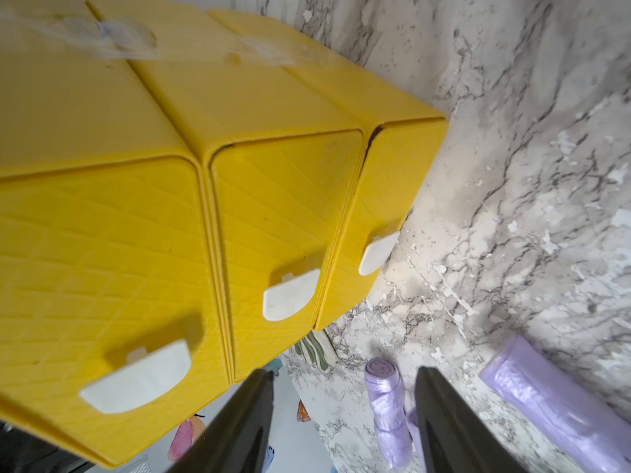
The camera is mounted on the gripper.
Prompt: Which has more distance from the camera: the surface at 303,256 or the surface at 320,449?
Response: the surface at 320,449

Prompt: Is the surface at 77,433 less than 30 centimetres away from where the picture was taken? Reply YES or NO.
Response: YES

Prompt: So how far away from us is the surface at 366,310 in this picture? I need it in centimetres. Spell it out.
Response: thirty centimetres

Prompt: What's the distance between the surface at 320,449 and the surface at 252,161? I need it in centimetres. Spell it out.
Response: seventy-three centimetres

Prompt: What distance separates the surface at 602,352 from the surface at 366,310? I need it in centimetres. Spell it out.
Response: twenty centimetres

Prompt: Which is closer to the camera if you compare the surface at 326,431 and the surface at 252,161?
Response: the surface at 252,161

